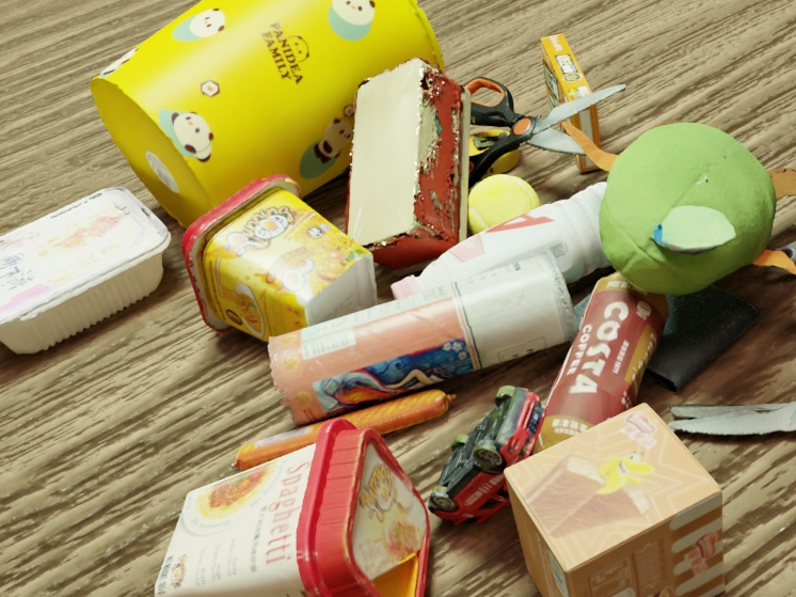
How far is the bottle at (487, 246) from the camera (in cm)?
78.0
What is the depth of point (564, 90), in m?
0.95
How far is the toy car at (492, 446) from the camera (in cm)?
59.5
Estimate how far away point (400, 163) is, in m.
0.79
